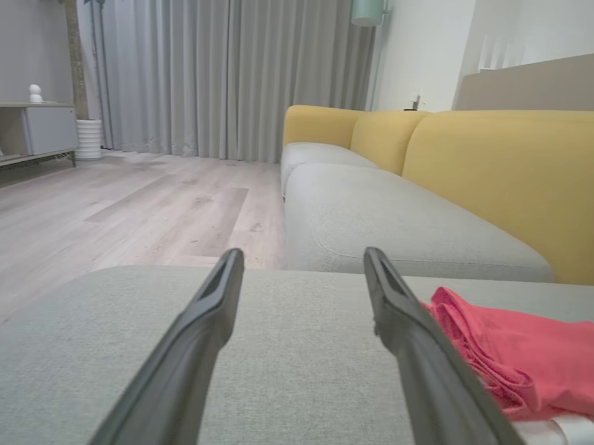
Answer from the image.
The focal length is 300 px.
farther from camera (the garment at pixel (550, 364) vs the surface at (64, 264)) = the surface at (64, 264)
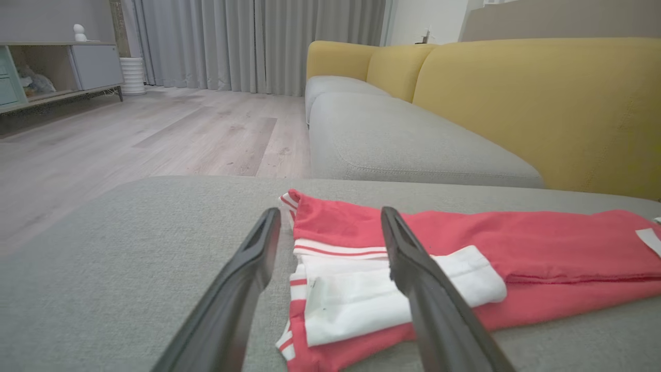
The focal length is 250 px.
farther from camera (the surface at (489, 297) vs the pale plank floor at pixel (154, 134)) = the pale plank floor at pixel (154, 134)
